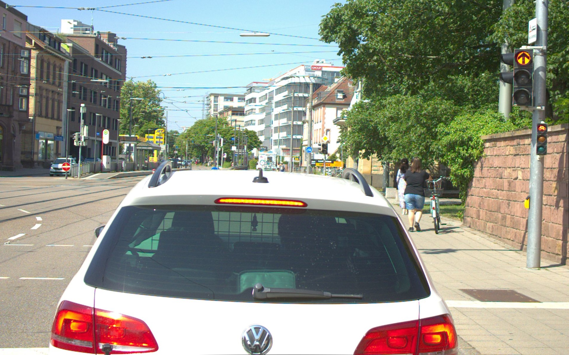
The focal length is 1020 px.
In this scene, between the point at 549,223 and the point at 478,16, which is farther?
the point at 478,16

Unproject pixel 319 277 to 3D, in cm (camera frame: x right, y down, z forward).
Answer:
(14, 38, 377)

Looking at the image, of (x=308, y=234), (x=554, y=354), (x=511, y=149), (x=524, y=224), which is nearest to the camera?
(x=308, y=234)

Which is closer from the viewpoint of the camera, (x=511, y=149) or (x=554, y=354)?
(x=554, y=354)

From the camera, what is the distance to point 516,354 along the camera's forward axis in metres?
7.66

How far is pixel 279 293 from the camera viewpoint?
373 cm

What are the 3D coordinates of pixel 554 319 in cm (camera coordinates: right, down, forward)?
(257, 137, 957)

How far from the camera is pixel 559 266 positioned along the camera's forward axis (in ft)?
49.8

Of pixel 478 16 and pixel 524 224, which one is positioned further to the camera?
pixel 478 16

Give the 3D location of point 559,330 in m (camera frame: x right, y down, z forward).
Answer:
(2.42, 1.37, 8.87)

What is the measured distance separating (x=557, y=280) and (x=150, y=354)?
34.6 ft

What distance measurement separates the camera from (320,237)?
372 cm

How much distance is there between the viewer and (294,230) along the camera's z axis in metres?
3.81

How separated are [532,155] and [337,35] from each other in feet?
35.4

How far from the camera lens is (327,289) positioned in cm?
371

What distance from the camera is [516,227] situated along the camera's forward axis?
18.8 meters

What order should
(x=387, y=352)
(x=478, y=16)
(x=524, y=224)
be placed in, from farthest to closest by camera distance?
(x=478, y=16)
(x=524, y=224)
(x=387, y=352)

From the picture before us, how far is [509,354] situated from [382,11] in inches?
740

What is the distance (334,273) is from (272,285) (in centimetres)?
24

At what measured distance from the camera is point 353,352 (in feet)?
11.8

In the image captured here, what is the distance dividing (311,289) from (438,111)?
35427mm

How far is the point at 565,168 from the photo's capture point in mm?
15828

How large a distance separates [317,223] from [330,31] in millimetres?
24414
